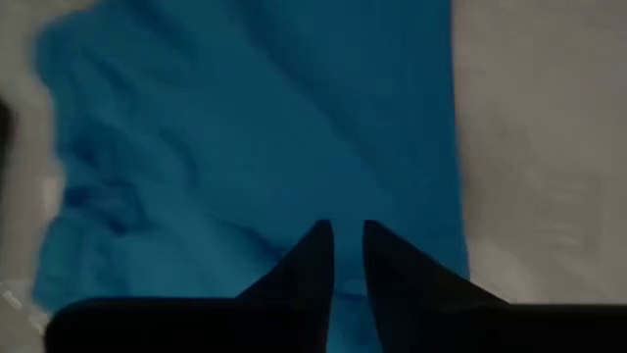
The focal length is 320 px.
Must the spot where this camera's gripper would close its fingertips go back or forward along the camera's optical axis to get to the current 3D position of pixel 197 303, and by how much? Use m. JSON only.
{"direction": "back", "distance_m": 0.073}

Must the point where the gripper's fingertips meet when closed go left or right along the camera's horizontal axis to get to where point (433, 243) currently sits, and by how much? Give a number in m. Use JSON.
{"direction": "right", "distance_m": 0.050}

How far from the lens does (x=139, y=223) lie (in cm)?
24.7

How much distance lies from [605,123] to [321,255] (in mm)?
136

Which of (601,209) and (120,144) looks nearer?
(601,209)

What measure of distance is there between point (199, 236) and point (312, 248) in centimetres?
16.3

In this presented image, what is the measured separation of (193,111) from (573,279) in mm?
225

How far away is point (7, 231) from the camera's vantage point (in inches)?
12.74

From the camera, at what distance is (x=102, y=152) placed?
25.2 centimetres

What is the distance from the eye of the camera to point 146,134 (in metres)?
0.229

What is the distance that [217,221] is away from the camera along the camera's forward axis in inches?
8.36

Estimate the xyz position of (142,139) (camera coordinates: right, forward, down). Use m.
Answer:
(-0.126, 0.231, -0.028)

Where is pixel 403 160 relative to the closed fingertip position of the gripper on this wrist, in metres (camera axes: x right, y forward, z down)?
(0.034, 0.049, -0.027)

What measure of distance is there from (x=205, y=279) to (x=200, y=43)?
15.9 centimetres

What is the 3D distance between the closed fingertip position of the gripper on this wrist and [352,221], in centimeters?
6.6

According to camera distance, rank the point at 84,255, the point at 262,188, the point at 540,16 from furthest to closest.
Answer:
1. the point at 84,255
2. the point at 262,188
3. the point at 540,16

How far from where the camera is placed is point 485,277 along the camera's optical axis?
0.154m

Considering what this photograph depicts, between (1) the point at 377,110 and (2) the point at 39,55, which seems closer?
(1) the point at 377,110

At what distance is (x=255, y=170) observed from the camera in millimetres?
194

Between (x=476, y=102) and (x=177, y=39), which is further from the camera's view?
(x=177, y=39)

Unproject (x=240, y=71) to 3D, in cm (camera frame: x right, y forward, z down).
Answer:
(-4.4, 19.0, -6.4)

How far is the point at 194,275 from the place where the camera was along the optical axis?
229 mm

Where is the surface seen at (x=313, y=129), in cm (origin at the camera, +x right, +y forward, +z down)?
(0.0, 17.6, -2.6)

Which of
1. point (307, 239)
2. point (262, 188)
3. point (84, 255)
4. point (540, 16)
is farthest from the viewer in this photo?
point (84, 255)

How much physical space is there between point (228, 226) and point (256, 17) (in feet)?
0.424

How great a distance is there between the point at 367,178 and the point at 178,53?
14.9 cm

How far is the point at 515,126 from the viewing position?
0.459 feet
